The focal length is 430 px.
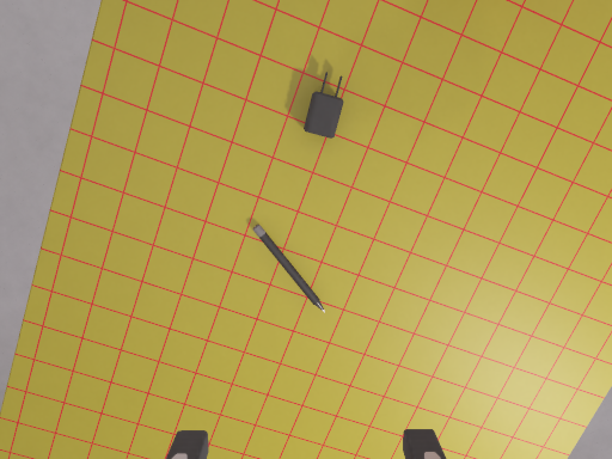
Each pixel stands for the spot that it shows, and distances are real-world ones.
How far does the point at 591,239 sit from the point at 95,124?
47.6 centimetres

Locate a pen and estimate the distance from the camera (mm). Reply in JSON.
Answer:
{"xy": [287, 265], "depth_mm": 406}

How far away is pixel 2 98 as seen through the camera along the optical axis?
1.12m

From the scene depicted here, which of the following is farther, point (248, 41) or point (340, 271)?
point (340, 271)

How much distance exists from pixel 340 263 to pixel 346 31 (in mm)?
207

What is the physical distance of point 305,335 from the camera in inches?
17.05

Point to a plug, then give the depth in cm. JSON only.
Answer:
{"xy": [324, 112], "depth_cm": 36.1}

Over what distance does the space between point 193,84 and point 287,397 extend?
32.1 cm

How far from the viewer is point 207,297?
41.9 cm

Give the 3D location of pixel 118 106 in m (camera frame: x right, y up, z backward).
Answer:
(-0.162, 0.106, -0.373)

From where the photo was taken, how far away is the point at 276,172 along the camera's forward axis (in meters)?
0.39

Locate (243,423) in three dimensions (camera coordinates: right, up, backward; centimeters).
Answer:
(-6.7, -20.6, -45.6)

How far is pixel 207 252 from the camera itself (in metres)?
0.41

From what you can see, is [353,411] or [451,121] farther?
[353,411]

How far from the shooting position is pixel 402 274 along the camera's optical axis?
0.42 m

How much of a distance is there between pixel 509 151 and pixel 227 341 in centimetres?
32.6

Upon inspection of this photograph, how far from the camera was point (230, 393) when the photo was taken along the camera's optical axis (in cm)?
44.6

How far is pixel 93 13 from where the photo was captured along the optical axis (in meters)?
1.08

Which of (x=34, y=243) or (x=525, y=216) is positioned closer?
(x=525, y=216)
